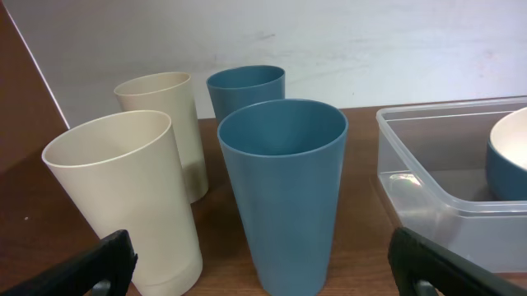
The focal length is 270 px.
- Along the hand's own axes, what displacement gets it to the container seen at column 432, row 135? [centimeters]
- 22.5 centimeters to the right; 6.8 centimeters down; 25.6 centimeters forward
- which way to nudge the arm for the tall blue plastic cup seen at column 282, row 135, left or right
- Right
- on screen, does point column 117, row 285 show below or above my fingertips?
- Below
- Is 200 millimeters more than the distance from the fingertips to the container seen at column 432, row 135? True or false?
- False
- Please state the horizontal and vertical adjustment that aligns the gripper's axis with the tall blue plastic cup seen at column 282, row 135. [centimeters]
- 1.7 centimeters to the right; 2.3 centimeters down
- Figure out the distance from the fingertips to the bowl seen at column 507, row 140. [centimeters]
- 35.1 centimeters
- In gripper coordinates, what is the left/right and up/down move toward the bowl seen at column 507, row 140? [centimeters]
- 27.9 centimeters to the right; 5.3 centimeters down
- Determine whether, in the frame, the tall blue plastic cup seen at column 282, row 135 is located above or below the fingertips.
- Above
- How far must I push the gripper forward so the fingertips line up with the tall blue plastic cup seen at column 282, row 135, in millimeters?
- 151 millimeters
